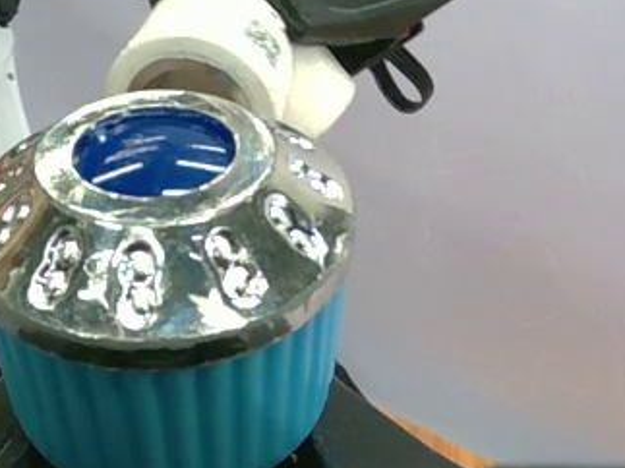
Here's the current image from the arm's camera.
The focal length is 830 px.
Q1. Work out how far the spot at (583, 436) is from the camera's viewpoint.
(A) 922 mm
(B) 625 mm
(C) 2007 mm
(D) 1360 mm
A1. A

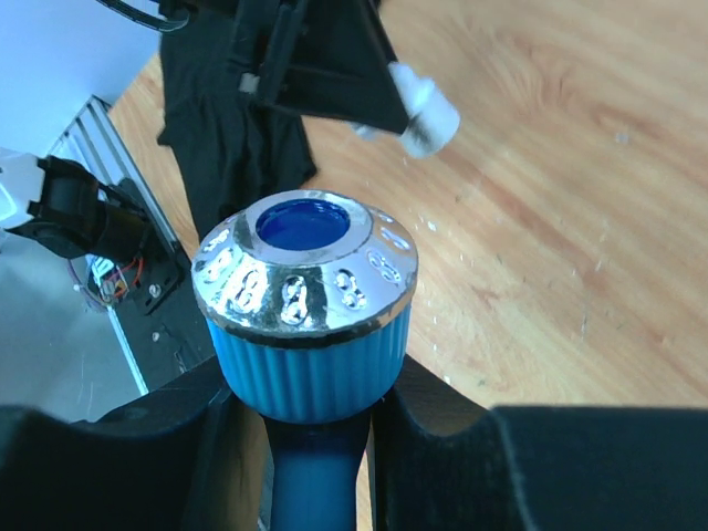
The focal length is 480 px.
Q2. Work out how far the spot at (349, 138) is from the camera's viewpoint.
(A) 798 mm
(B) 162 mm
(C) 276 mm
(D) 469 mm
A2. D

